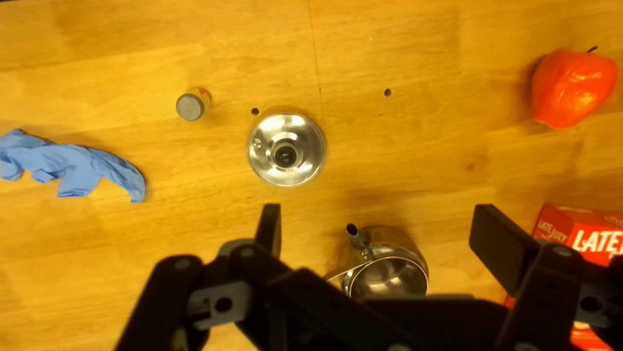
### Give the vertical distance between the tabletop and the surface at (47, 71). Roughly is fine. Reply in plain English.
It's 0 centimeters up.

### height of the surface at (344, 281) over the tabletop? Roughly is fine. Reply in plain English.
Its height is 7 centimeters.

